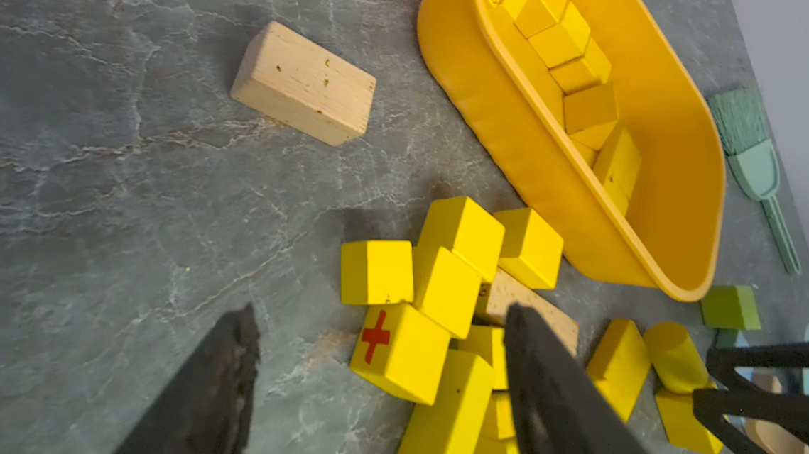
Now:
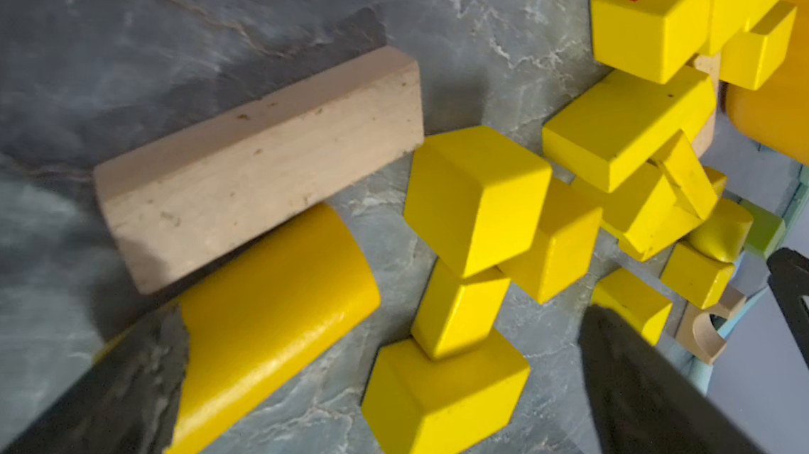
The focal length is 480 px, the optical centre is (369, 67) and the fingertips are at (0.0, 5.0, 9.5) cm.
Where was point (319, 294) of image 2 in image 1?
out of view
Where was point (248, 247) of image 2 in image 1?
out of view
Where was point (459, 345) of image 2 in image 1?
out of view
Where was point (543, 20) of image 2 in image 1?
[317, 426]
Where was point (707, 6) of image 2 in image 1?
[425, 320]
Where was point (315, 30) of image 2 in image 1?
out of view
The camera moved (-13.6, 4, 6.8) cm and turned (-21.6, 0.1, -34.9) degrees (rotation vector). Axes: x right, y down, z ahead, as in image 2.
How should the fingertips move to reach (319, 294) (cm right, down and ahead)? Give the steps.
Same point in image 1: out of view, so can't triangulate
Depth: about 10.7 cm
Right of the camera: about -1.1 cm
Down from the camera: about 4.8 cm
From the fingertips = (right, down, depth) - fingertips = (-1.1, 4.8, 10.7) - (0.0, 5.0, 9.5) = (-1.1, -0.2, 1.2) cm
Between the fingers? maybe
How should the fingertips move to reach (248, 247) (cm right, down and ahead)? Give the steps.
Same point in image 1: out of view, so can't triangulate
Depth: about 11.7 cm
Right of the camera: about -3.0 cm
Down from the camera: about 4.1 cm
From the fingertips = (right, down, depth) - fingertips = (-3.0, 4.1, 11.7) - (0.0, 5.0, 9.5) = (-3.0, -0.9, 2.2) cm
Between the fingers? no
